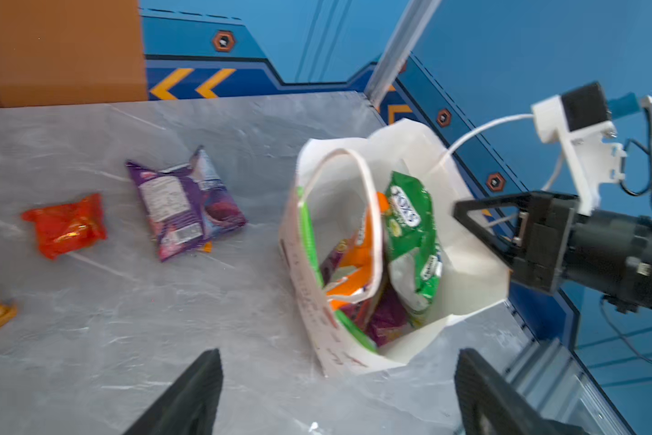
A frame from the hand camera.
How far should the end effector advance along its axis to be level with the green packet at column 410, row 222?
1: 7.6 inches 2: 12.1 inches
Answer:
1
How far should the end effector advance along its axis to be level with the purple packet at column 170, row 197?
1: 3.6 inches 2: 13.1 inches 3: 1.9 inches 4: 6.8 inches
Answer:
2
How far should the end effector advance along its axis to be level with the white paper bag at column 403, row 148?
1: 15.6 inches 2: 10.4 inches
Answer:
2
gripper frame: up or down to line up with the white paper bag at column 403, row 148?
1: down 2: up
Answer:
1
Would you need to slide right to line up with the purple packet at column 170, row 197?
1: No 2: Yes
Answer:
1
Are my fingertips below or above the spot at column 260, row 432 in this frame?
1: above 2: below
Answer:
1
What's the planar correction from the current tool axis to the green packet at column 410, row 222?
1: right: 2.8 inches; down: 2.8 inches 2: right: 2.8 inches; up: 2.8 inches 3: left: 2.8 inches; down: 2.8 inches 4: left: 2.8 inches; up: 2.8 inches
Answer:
1
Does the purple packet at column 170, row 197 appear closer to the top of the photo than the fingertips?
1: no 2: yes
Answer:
2
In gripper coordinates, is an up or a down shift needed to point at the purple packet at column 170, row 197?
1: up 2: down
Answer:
2
